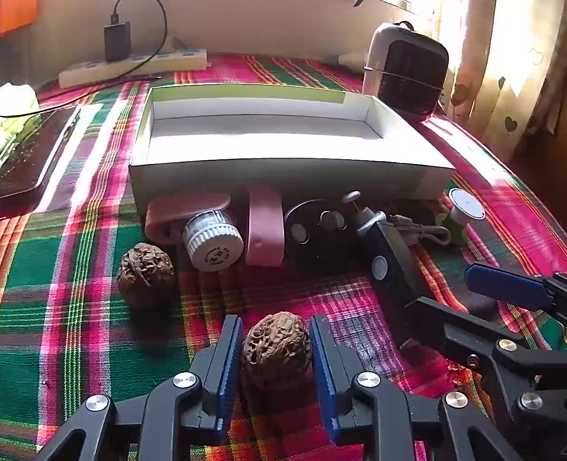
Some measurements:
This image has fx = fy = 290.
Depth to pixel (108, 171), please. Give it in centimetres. Roughly 19.1cm.
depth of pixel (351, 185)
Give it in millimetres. Roughly 194mm.
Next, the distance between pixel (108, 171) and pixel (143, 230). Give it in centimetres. Roughly 7.6cm.
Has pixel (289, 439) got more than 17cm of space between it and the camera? No.
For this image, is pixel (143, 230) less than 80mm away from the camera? No.
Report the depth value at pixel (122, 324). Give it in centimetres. Roughly 11.6cm.
